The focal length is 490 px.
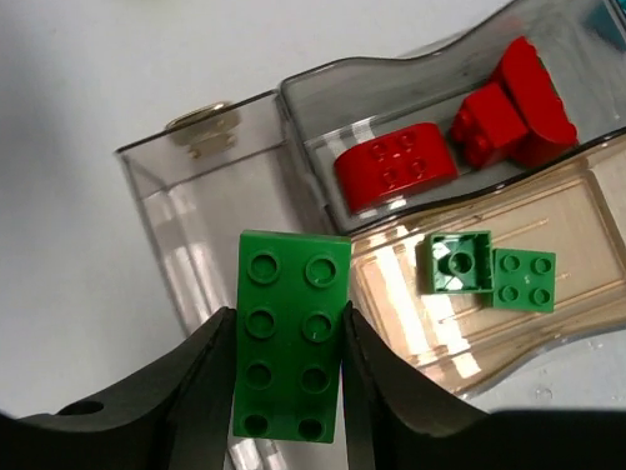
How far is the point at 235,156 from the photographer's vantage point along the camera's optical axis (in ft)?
0.928

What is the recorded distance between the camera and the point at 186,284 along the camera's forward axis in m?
0.279

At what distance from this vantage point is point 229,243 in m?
0.282

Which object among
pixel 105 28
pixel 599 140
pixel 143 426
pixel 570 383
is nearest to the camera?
pixel 143 426

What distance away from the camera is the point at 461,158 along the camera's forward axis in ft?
0.920

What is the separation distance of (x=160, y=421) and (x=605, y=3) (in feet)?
0.858

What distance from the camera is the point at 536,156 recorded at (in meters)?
0.260

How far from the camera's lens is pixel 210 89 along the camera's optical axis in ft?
0.973

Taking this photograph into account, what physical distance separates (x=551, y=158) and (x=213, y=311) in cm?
20.0

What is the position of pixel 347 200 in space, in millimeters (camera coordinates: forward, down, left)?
(272, -19, -19)

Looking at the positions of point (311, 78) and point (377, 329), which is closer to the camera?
point (311, 78)

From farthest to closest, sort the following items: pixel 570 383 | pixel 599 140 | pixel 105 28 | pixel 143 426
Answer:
pixel 105 28 → pixel 570 383 → pixel 599 140 → pixel 143 426

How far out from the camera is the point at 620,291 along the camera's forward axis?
0.887 ft

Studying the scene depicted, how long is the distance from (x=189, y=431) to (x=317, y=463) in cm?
20.2

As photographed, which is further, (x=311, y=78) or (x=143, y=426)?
(x=311, y=78)

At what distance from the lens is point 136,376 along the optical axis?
3.59 inches

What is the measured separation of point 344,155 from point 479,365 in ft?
0.450

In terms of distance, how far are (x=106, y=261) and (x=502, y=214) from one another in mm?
230

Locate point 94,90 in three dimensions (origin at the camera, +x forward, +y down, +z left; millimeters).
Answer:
(298, -87, 132)

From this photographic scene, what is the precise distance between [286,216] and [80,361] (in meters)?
0.145

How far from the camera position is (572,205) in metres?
0.279

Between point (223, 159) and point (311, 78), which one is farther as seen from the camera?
point (223, 159)

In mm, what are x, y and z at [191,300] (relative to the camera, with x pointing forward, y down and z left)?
(278, 38, 69)
